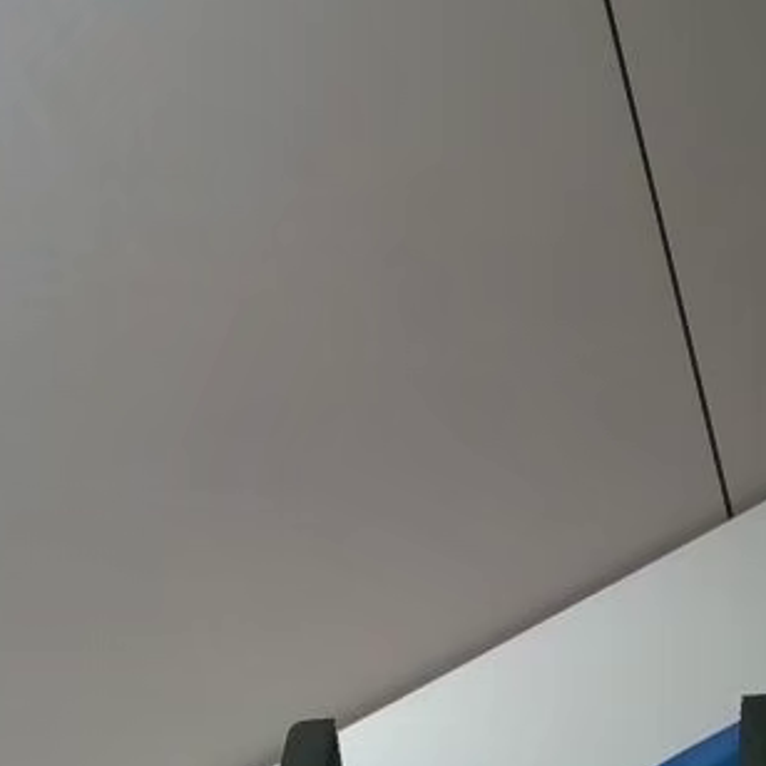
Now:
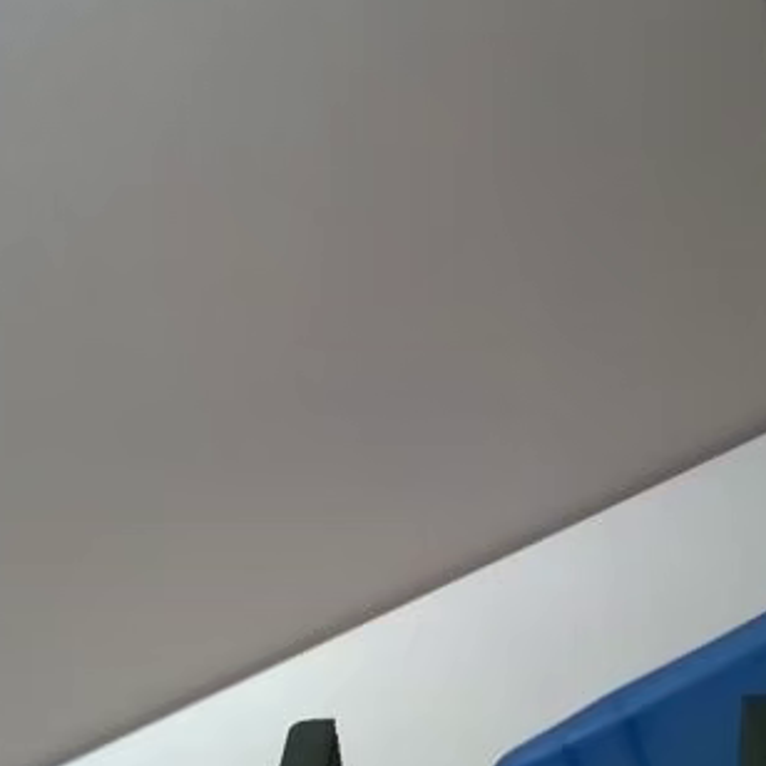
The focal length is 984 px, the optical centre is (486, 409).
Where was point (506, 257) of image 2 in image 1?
[388, 394]
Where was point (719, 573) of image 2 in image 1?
[611, 713]
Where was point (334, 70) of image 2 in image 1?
[211, 213]
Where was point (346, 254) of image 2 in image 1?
[224, 396]
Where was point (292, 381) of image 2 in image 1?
[166, 528]
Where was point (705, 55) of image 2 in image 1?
[580, 197]
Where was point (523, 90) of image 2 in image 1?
[403, 231]
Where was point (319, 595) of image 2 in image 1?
[195, 753]
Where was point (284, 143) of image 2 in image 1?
[159, 285]
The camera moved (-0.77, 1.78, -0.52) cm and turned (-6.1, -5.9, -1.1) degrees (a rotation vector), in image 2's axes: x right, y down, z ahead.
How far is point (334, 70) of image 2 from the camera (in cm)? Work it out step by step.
Match in image 1: (211, 213)
Lens distortion: small
With the camera's turn undone = (211, 213) rotated by (6.1, 5.9, 1.1) degrees = (316, 103)
Disparity in y = 103 − 70 = 33 px
Pixels from centre = 103 − 409 = -306 px
Depth = (focal length × move down − pixels from centre × move ahead) / disparity = (984 × 1.78 − (-306) × (-0.52)) / 33 = (1751.52 − 159.12) / 33 = 1592.4 / 33 = 48.3 cm
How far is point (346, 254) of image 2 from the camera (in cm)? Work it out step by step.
Match in image 1: (224, 396)
Lens distortion: small
With the camera's turn undone = (224, 396) rotated by (6.1, 5.9, 1.1) degrees = (330, 288)
Disparity in y = 288 − 254 = 34 px
Pixels from centre = 288 − 409 = -121 px
Depth = (focal length × move down − pixels from centre × move ahead) / disparity = (984 × 1.78 − (-121) × (-0.52)) / 34 = (1751.52 − 62.92) / 34 = 1688.6 / 34 = 49.7 cm
